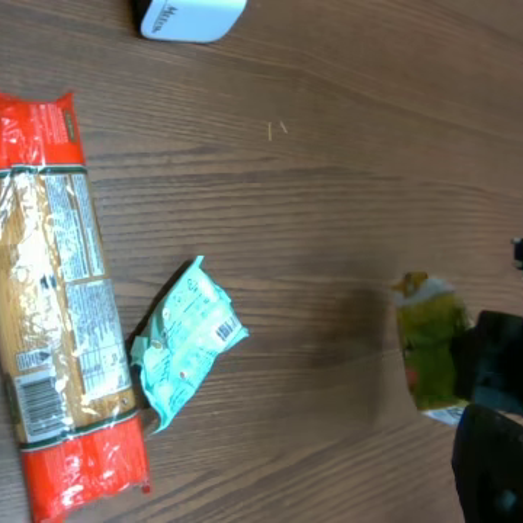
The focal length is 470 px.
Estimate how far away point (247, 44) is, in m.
0.471
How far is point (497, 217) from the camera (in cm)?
65.5
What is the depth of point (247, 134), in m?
0.457
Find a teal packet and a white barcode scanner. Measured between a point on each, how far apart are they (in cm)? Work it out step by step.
Teal packet: pixel (193, 329), depth ≈ 37.5 cm
White barcode scanner: pixel (177, 21), depth ≈ 39.9 cm
Difference across the image ≈ 25.8 cm
Depth difference = 39.9 - 37.5 = 2.4 cm
Distance = √(difference across the image² + depth difference²) = √(25.8² + 2.4²) = 25.9 cm
